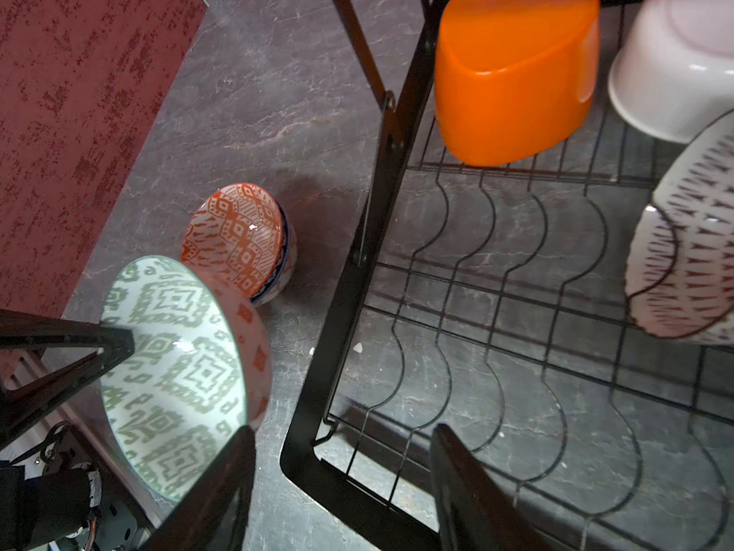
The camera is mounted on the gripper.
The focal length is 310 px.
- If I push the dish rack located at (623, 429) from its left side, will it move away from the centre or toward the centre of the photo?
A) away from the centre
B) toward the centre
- A)
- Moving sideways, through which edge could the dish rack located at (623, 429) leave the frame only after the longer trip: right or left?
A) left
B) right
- A)
